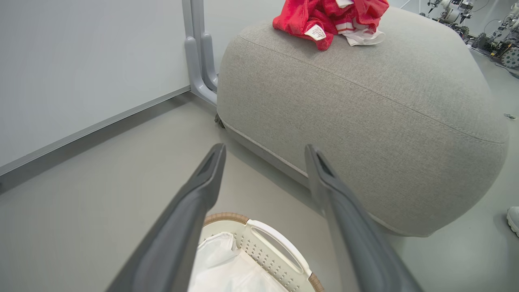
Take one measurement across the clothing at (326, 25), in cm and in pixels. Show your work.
True size: about 20.2 cm
Endpoints: (273, 25), (378, 25)
Size in the image = 378 - 273 = 105 px
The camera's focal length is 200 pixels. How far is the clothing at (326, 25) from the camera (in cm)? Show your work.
Depth = focal length * true size / size in the image = 200 * 20.2 / 105 = 38.5 cm
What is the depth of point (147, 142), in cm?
61.0
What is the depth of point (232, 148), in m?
0.645
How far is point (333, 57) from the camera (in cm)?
35.6
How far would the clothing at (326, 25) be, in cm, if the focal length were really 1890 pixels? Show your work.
Depth = focal length * true size / size in the image = 1890 * 20.2 / 105 = 363.6 cm
